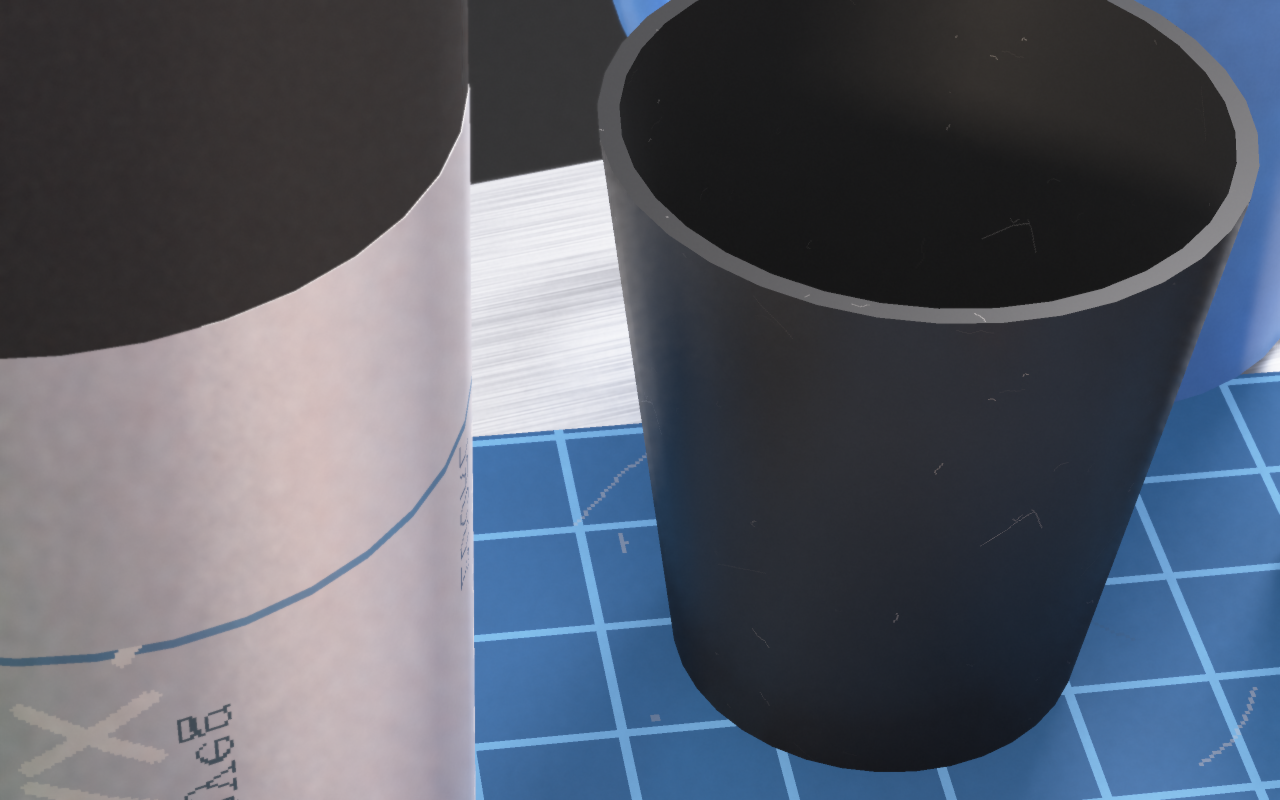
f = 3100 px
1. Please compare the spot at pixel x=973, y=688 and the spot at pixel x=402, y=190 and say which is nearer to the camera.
the spot at pixel x=402, y=190
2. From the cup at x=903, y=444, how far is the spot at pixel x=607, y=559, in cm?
9.8 cm
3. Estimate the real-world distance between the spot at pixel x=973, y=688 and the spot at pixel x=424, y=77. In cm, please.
18.0 cm
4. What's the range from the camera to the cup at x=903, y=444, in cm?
40.3 cm
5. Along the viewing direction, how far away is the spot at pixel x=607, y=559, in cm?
49.0 cm
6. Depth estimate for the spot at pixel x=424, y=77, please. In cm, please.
29.4 cm
